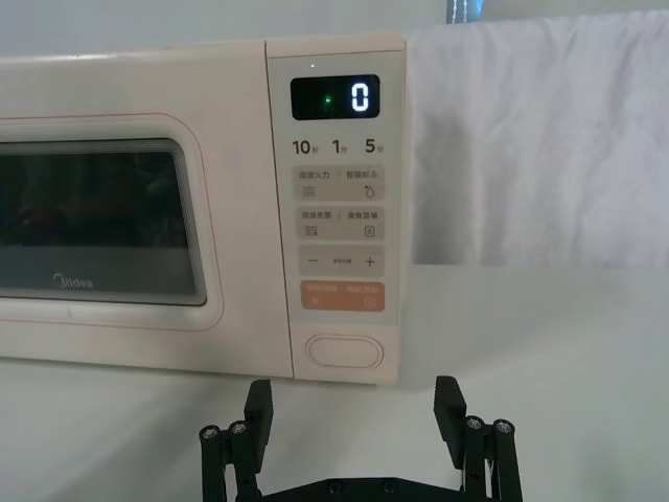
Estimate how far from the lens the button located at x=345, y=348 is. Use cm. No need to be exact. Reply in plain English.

The distance from the camera to the button located at x=345, y=348 is 31 centimeters.

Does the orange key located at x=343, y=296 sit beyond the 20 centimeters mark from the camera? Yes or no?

yes

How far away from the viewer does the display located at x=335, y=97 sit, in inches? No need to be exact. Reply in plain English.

The depth of the display located at x=335, y=97 is 10 inches.

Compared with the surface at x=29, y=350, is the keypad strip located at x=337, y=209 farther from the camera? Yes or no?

no

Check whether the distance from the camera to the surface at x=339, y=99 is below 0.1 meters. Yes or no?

no

